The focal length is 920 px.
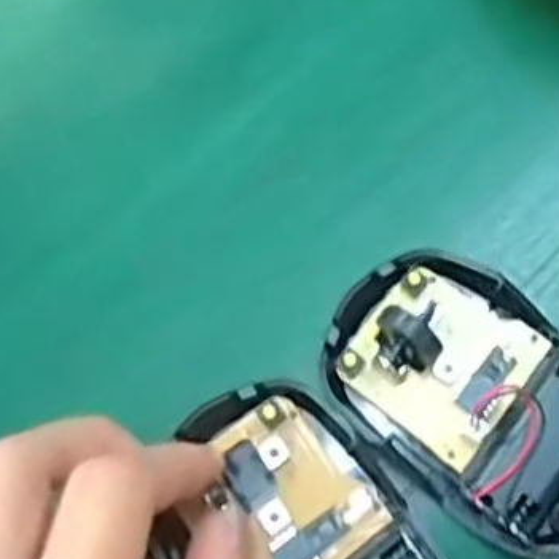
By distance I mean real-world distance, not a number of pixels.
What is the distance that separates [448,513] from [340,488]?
31mm

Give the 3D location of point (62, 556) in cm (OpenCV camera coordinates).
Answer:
(-4.2, 5.5, 20.3)

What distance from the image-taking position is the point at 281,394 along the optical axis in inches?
10.57

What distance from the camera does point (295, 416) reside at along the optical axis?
0.267 metres

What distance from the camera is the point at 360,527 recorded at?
257 millimetres

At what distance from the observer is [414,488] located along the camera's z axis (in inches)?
10.31

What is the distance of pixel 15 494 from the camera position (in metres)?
0.219

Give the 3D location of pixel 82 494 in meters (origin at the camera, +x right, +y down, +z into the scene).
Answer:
(-0.041, 0.045, 0.213)

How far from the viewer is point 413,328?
0.252 metres

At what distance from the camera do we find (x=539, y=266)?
27.9cm

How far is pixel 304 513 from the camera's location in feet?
0.848

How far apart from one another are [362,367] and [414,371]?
1.5 centimetres

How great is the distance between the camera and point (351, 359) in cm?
26.4

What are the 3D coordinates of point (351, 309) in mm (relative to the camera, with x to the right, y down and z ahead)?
(22, 9, 272)
